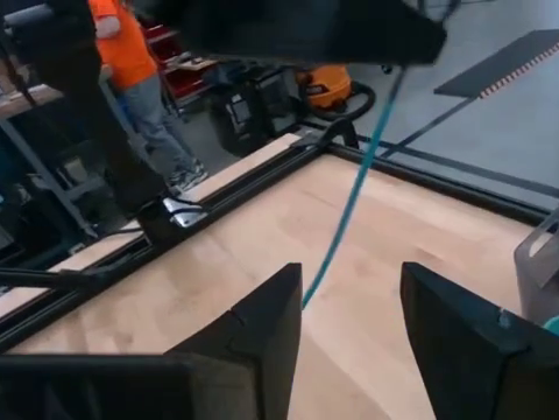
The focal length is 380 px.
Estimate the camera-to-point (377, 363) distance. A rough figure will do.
38 centimetres.
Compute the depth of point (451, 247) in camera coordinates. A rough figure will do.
47 centimetres.
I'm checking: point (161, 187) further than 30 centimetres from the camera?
Yes.
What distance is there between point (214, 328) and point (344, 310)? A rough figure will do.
41 centimetres.
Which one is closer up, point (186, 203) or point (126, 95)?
Point (186, 203).
